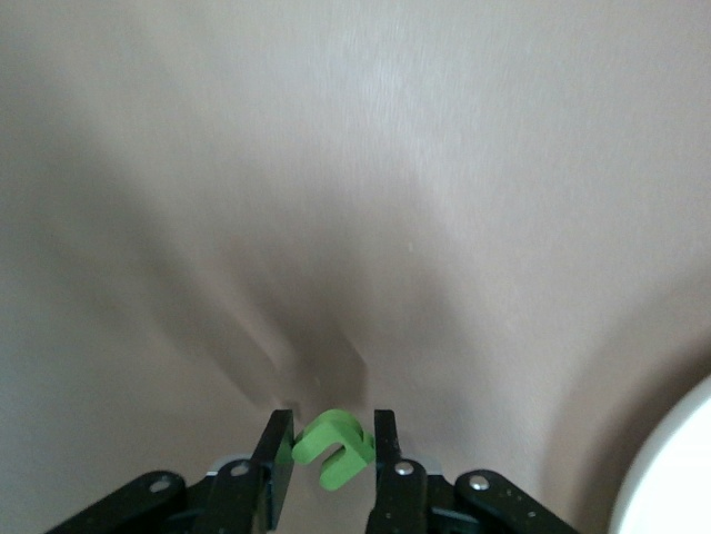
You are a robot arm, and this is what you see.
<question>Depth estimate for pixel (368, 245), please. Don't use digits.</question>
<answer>Sixteen centimetres</answer>
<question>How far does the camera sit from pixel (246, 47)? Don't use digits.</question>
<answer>Fifteen centimetres</answer>
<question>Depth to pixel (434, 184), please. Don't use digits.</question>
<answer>Sixteen centimetres</answer>
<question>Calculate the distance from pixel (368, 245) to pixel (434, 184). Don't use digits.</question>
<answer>Three centimetres</answer>
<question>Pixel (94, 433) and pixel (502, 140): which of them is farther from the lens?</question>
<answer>Pixel (94, 433)</answer>
